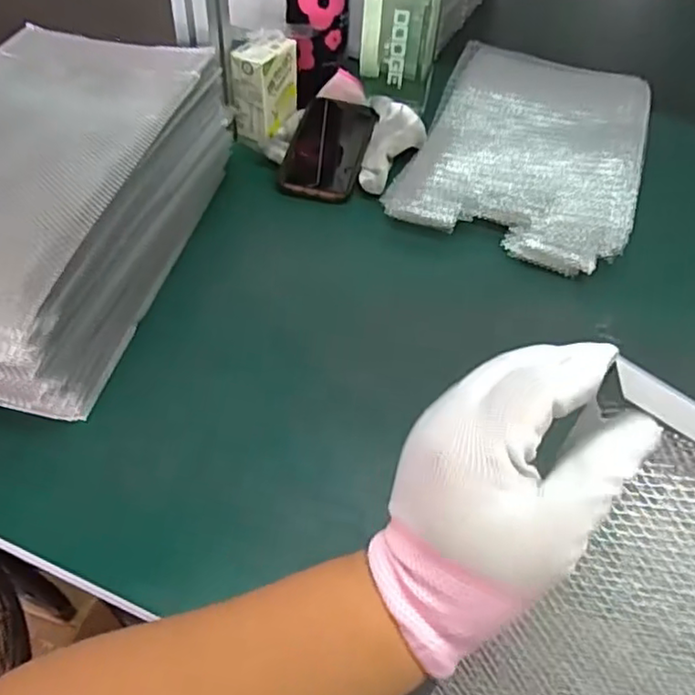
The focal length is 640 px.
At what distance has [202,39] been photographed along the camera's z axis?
0.625 m

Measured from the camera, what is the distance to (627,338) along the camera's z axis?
0.561 metres

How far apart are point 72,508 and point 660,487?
0.377m

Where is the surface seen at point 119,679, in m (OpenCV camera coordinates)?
(-0.095, 0.137, 0.262)

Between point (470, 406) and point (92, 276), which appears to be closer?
point (470, 406)

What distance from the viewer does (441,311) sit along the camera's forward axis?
23.58 inches

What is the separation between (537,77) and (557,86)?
0.103 feet

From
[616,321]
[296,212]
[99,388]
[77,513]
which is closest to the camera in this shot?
[77,513]

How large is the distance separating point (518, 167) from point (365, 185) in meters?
0.157

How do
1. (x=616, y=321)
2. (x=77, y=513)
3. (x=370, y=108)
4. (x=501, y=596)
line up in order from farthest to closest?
(x=370, y=108), (x=616, y=321), (x=77, y=513), (x=501, y=596)

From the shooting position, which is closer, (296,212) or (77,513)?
(77,513)

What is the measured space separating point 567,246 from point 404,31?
311mm

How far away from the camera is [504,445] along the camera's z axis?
0.237 meters

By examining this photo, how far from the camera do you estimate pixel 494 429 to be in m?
0.239

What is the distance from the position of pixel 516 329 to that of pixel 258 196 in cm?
30.2

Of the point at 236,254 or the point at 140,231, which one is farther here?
the point at 236,254

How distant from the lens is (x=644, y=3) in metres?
1.113

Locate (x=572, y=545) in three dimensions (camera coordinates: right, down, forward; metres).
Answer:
(0.085, 0.075, 0.243)

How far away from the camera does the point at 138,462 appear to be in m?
0.475

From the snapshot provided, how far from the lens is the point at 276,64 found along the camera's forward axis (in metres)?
0.667

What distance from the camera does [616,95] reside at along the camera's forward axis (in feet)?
2.304

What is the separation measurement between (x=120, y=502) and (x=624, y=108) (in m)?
0.625

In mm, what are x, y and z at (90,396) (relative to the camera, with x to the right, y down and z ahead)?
(-201, 38, 495)
